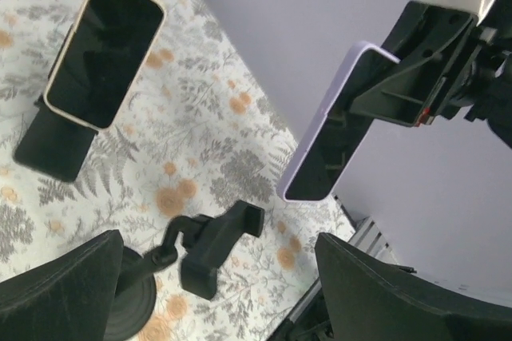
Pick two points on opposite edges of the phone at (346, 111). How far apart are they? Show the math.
Real span ≈ 15.0 cm
Edges: (298, 201), (381, 47)
Span in pixels = √((381 - 298)² + (201 - 47)²) = 175 px
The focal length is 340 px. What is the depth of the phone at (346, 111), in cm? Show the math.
Distance from the camera = focal length · real span / span in pixels = 340 · 15.0 / 175 = 29.1 cm
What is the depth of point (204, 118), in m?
0.600
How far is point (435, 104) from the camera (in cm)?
31.7
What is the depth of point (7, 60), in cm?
42.7
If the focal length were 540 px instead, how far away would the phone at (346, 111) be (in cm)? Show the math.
Distance from the camera = focal length · real span / span in pixels = 540 · 15.0 / 175 = 46.3 cm
